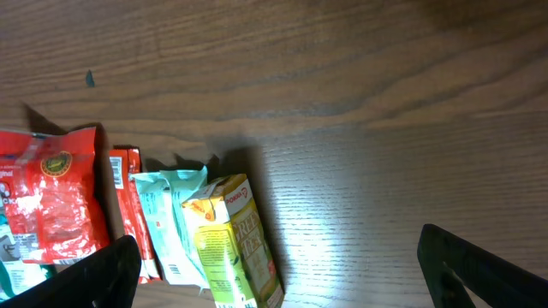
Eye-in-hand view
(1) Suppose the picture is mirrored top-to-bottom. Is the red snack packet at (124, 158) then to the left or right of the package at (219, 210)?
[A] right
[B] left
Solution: [B]
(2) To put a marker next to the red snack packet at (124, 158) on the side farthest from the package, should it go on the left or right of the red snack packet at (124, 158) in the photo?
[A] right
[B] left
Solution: [B]
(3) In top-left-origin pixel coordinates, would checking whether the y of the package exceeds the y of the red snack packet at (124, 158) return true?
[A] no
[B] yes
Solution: [B]
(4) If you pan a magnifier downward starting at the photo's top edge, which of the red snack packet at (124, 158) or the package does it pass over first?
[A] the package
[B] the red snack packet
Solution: [B]
